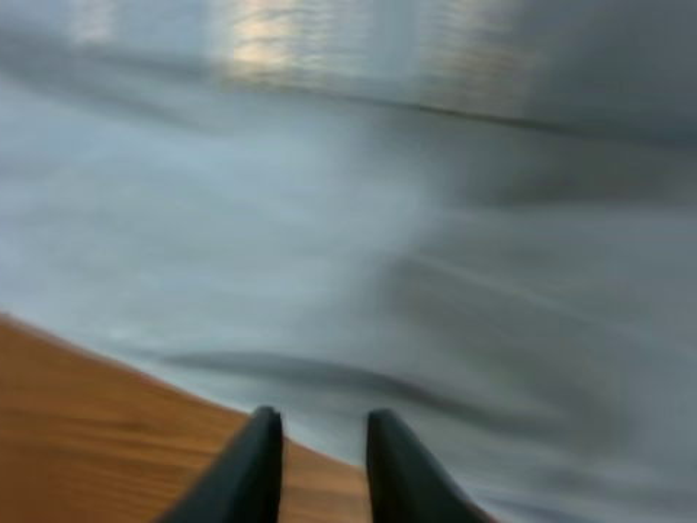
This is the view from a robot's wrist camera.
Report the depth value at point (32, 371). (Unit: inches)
9.2 inches
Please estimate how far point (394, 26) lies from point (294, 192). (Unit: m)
0.057 meters
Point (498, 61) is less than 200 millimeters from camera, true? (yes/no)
Yes
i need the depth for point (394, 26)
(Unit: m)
0.126 meters
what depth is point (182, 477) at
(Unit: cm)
22.7 centimeters
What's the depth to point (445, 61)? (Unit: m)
0.125 meters
